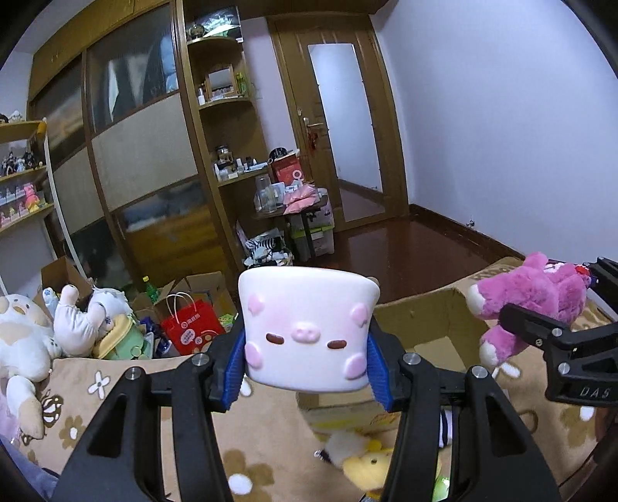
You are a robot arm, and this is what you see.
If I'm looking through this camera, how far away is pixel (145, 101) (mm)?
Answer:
882 mm
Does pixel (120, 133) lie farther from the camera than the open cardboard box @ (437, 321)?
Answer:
yes
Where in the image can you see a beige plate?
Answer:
not in this picture
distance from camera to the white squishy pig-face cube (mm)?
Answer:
85 mm
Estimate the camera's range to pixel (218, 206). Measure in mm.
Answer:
1175 mm
